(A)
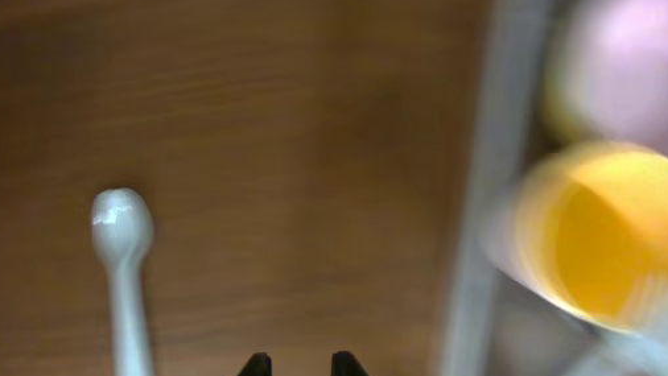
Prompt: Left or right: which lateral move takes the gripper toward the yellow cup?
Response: right

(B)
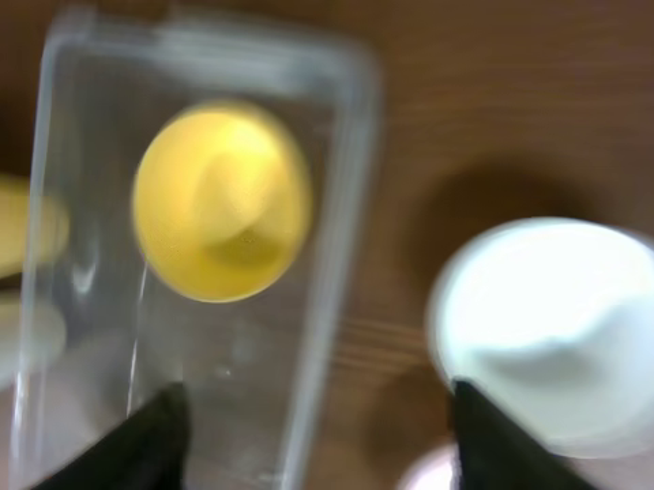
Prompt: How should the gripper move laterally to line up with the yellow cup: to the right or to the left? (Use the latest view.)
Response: left

